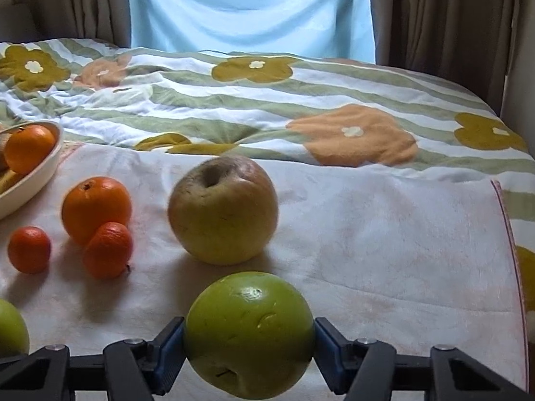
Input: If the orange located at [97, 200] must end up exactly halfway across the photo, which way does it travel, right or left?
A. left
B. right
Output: B
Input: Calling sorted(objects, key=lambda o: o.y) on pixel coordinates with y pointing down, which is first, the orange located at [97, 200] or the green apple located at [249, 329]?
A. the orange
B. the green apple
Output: A
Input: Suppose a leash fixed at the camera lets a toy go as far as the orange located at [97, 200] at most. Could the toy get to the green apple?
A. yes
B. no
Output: A
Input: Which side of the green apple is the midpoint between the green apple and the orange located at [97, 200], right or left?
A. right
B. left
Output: B
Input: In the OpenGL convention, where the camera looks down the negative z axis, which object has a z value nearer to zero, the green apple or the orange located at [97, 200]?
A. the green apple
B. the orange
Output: A
